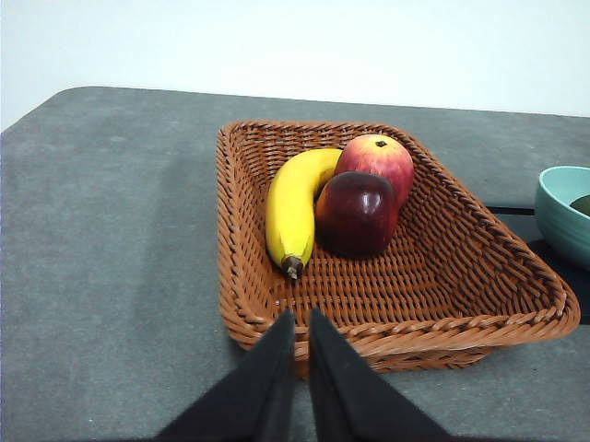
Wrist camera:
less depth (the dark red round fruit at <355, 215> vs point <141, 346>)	point <141, 346>
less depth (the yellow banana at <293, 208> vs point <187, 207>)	yellow banana at <293, 208>
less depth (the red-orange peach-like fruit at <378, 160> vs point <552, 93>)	red-orange peach-like fruit at <378, 160>
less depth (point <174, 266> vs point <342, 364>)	point <342, 364>
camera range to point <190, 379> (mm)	237
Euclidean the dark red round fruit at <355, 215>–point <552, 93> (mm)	636
